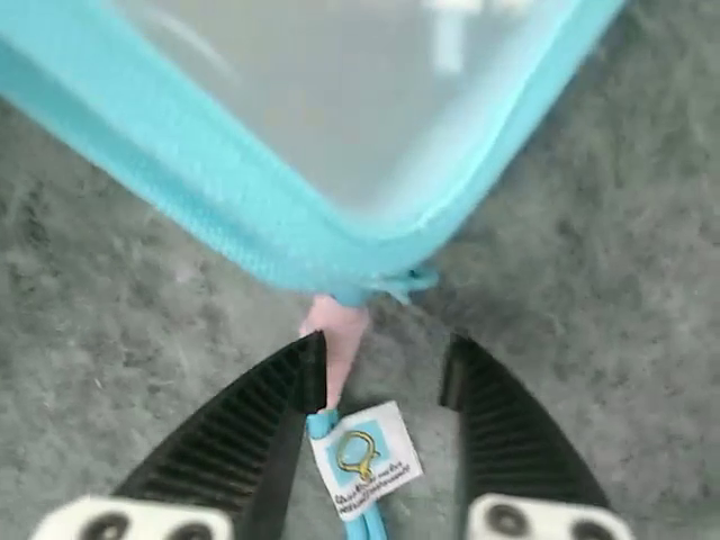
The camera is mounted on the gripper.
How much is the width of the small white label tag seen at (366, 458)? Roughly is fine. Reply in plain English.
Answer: Somewhere near 3 cm.
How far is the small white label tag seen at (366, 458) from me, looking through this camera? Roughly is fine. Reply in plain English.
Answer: I'd say 16 cm.
